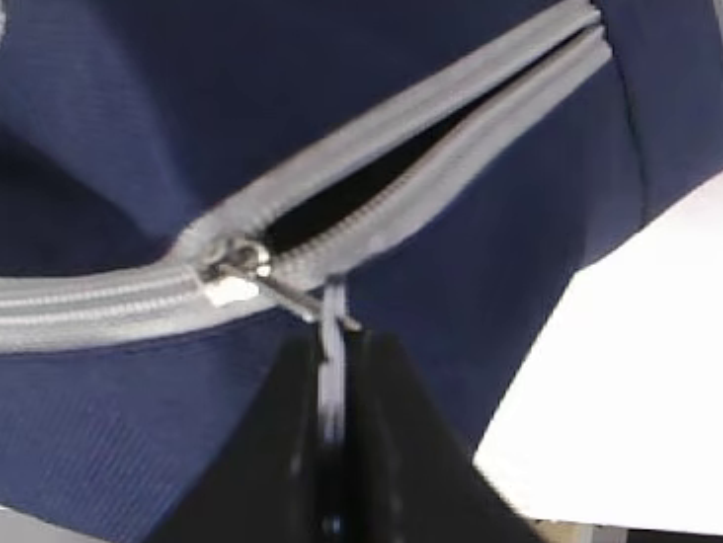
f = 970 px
Guess how far the surface at (435, 435) is from the lens. (in centimeters)
Roughly 9.3 centimetres.

Tell me how far into the scene the surface at (488, 542) sits, measured from the camera. (in centimeters)
7.7 centimetres or so.

Identify the one closer to the camera: the surface at (682, 263) or the surface at (370, 423).
I'd say the surface at (370, 423).

